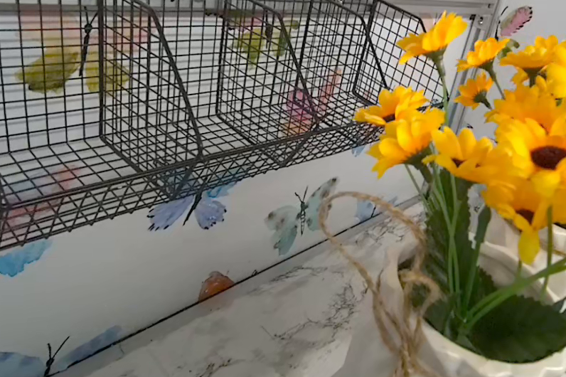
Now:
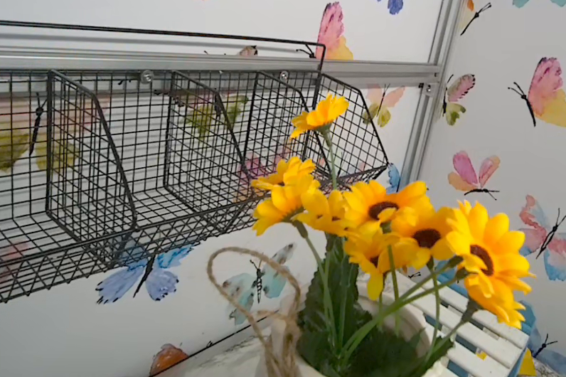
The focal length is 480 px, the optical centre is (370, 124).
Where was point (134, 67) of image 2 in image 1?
out of view
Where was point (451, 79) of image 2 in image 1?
[506, 11]
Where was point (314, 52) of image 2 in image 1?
out of view
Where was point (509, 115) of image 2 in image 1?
out of view
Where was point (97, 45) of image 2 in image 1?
out of view
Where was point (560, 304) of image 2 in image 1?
out of view
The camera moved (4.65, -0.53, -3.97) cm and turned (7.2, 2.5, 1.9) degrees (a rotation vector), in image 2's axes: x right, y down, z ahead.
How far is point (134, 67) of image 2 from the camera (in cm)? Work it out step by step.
Same point in image 1: out of view, so can't triangulate
Estimated depth ≈ 46.4 cm
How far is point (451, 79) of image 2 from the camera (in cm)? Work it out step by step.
Same point in image 1: (506, 11)
Lens distortion: small, but non-square pixels can throw off triangulation
Estimated depth ≈ 97.4 cm
